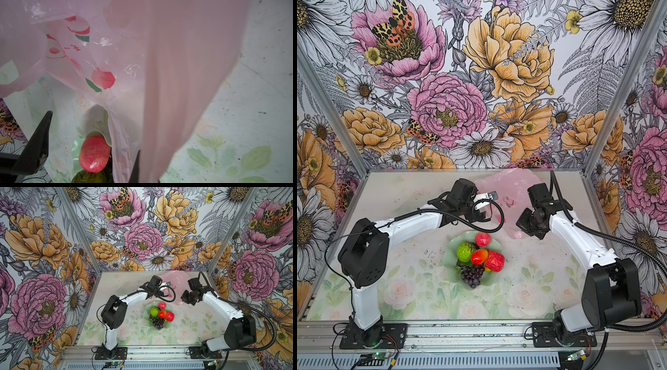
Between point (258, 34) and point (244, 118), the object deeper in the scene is point (244, 118).
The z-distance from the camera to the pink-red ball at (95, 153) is 18.4 centimetres.
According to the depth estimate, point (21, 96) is 43.4 centimetres from the camera.
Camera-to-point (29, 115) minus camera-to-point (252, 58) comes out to 31.1 centimetres.
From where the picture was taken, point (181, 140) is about 21.0 centimetres away.
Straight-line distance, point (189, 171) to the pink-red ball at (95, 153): 19.8 centimetres.
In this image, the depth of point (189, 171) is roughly 22.3 centimetres.
